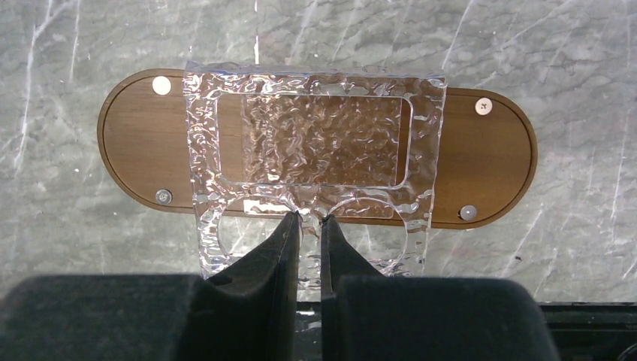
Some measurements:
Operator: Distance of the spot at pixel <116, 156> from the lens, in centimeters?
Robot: It's roughly 22.9 centimeters from the lens.
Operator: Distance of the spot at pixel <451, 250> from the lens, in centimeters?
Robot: Its depth is about 27.6 centimeters.
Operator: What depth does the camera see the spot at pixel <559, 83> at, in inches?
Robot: It's 9.6 inches away.
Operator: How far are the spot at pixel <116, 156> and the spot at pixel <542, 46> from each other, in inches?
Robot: roughly 12.5 inches
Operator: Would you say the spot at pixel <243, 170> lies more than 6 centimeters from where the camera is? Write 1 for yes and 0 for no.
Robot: 1
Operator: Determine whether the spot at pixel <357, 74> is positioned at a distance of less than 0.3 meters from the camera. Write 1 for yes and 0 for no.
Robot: 1
